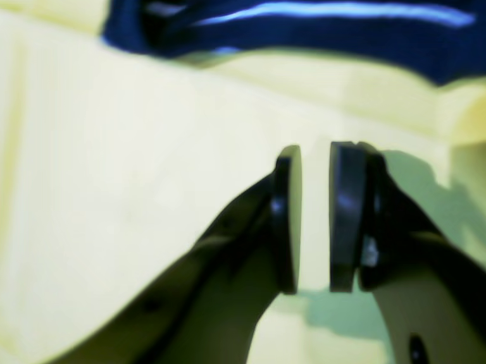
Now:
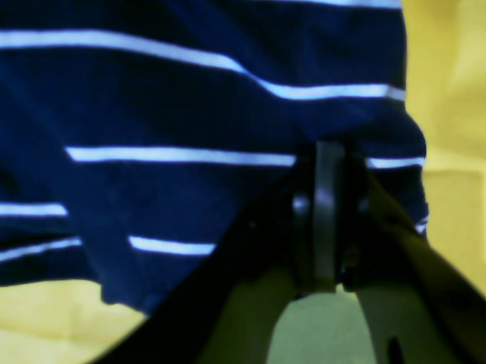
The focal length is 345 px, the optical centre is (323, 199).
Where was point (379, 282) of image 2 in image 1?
on the gripper
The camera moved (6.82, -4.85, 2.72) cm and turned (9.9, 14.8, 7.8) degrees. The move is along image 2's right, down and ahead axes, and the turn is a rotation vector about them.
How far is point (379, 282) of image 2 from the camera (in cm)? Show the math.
In image 1: it moves with the camera, so can't triangulate
Estimated depth ≈ 8.5 cm
